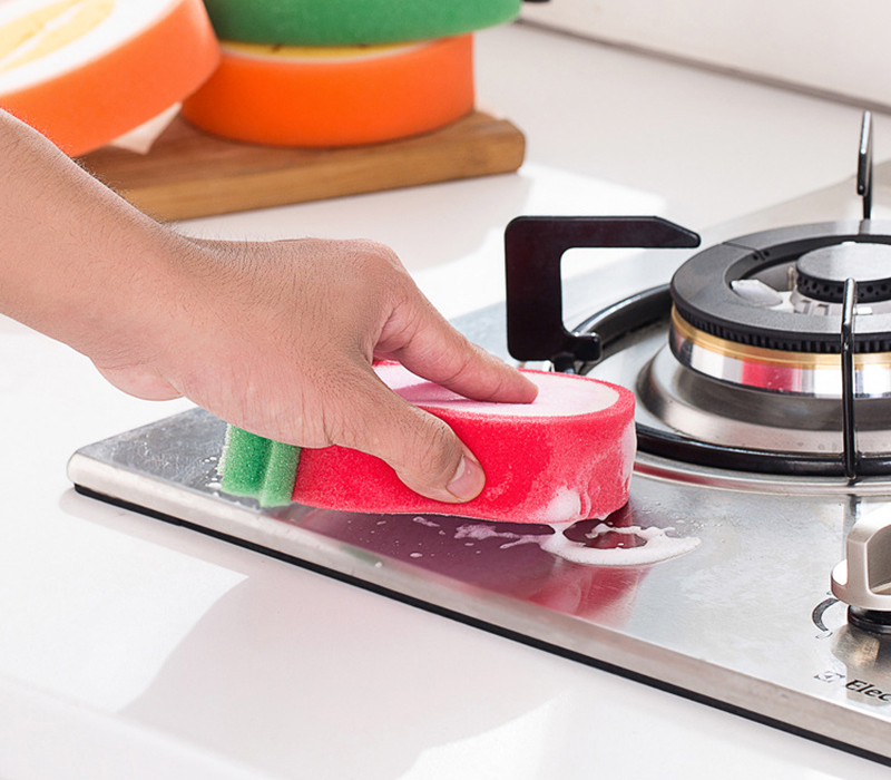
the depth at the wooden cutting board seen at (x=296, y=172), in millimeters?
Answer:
936 mm.
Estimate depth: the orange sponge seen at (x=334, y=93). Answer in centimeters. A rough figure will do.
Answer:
I'd say 95 cm.
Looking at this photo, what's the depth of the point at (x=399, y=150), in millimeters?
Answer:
I'd say 956 mm.
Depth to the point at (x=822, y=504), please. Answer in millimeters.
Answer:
Depth: 569 mm.
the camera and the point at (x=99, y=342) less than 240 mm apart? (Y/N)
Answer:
N
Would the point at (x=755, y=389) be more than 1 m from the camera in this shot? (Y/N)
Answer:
N
